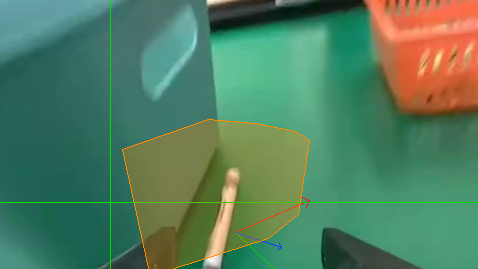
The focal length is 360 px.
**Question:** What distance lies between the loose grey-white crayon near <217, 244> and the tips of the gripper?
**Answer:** about 0.07 m

